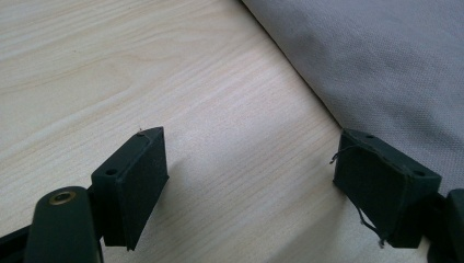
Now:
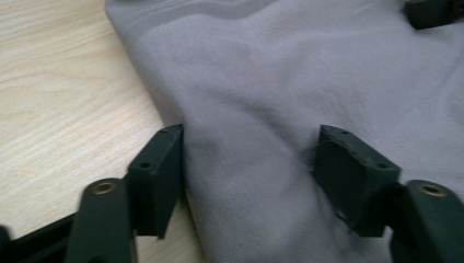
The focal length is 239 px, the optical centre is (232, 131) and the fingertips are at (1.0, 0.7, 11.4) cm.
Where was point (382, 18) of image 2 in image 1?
out of view
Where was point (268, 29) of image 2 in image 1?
out of view
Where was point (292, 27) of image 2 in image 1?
out of view
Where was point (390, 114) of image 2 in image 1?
out of view
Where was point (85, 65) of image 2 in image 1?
[211, 21]
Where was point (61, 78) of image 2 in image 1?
[194, 31]
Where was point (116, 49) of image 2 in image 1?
[232, 9]
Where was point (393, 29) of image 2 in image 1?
out of view
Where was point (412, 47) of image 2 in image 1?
out of view
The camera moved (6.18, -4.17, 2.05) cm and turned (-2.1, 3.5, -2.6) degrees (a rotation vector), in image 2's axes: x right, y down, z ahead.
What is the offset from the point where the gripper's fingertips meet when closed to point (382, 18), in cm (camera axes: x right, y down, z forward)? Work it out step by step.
Same point in image 1: out of view, so can't triangulate
Depth by eye ≈ 14.7 cm
Right of the camera ≈ 9.4 cm
Down from the camera ≈ -7.1 cm
From the fingertips = (right, down, depth) − fingertips = (9.4, -7.1, 14.7) − (1.0, 0.7, 11.4) = (8.4, -7.8, 3.3) cm
If I closed now, would that point be between the fingertips? no
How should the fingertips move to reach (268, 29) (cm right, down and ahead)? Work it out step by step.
Same point in image 1: out of view, so can't triangulate
Depth by eye ≈ 12.2 cm
Right of the camera = (x − centre x) × depth / focal length = (268 − 232) × 12.2 / 239 = 1.8 cm
Down from the camera = (y − centre y) × depth / focal length = (29 − 131) × 12.2 / 239 = -5.2 cm
From the fingertips = (right, down, depth) − fingertips = (1.8, -5.2, 12.2) − (1.0, 0.7, 11.4) = (0.8, -5.9, 0.8) cm
If I closed now, would that point be between the fingertips? no
